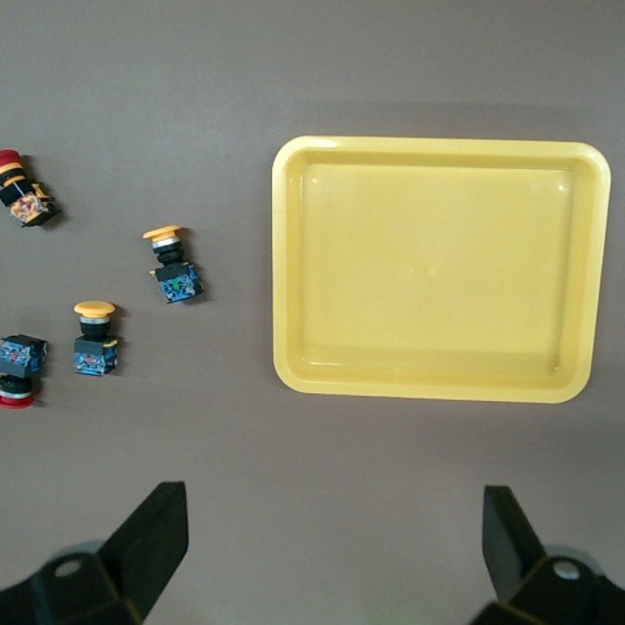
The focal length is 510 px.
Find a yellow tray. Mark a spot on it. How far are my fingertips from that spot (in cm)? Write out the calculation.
Where the fingertips would meet: pixel (341, 497), depth ≈ 16.4 cm
Yellow tray: pixel (439, 261), depth ≈ 53.2 cm
Ahead = object depth − fingertip depth = 53.2 − 16.4 = 36.8 cm
Right of the fingertips ≈ 7.9 cm
Down from the fingertips ≈ -11.6 cm
Straight-line distance = √(ahead² + right² + down²) = √(36.8² + 7.9² + (-11.6)²) = 39.4 cm
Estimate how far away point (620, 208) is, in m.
0.512
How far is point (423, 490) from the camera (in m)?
0.580
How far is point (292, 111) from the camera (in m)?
0.514
